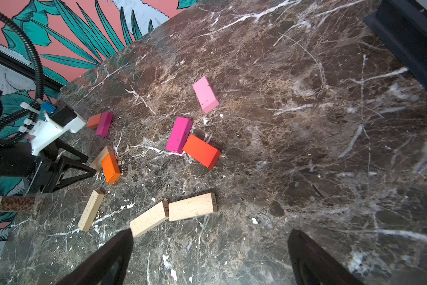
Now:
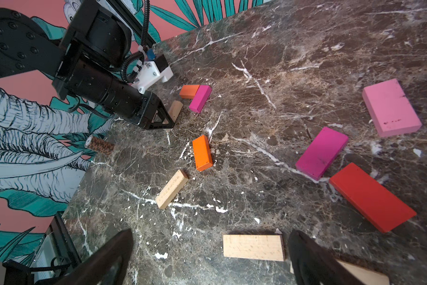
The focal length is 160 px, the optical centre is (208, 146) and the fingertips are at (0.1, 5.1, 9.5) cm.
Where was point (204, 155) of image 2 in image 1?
[111, 169]
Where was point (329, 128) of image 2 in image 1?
[181, 117]
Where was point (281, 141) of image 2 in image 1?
[160, 136]
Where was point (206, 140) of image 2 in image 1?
[112, 157]
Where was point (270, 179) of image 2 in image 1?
[157, 166]
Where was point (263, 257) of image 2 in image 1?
[155, 221]
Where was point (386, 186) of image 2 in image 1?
[211, 141]
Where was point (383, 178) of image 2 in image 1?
[209, 137]
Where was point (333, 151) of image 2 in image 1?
[182, 131]
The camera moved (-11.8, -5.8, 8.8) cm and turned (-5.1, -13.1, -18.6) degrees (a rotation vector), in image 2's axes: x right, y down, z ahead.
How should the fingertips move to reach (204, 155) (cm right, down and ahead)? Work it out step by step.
Same point in image 1: (111, 169)
Lens distortion: small
Corrected for the turn = (111, 169) rotated by (5.1, 13.1, 18.6) degrees = (155, 130)
Shift in x = 155 − 204 = -49 px
Pixels from centre = 155 − 208 = -53 px
Depth = (focal length × move right − pixels from centre × move ahead) / shift = (160 × (-11.8) − (-53) × 8.8) / (-49) = (-1888 − (-466.4)) / (-49) = -1421.6 / (-49) = 29.0 cm
Right of the camera = (x − centre x) × depth / focal length = (204 − 208) × 29.0 / 160 = -0.7 cm
Down from the camera = (y − centre y) × depth / focal length = (155 − 146) × 29.0 / 160 = 1.6 cm
Offset = (right, down, depth) − fingertips = (-0.7, 1.6, 29.0) − (0.1, 5.1, 9.5) = (-0.8, -3.5, 19.5) cm
Is that point where the fingertips would close? no
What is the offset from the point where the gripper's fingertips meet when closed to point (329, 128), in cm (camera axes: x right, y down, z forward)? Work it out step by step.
Same point in image 1: (181, 117)
Lens distortion: small
Corrected for the turn = (181, 117) rotated by (5.1, 13.1, 18.6) degrees = (230, 101)
Shift in x = 230 − 329 = -99 px
Pixels from centre = 230 − 208 = 22 px
Depth = (focal length × move right − pixels from centre × move ahead) / shift = (160 × (-11.8) − 22 × 8.8) / (-99) = (-1888 − 193.6) / (-99) = -2081.6 / (-99) = 21.0 cm
Right of the camera ≈ 15.9 cm
Down from the camera ≈ -2.2 cm
Offset = (right, down, depth) − fingertips = (15.9, -2.2, 21.0) − (0.1, 5.1, 9.5) = (15.8, -7.3, 11.5) cm
Is that point where the fingertips would close? no
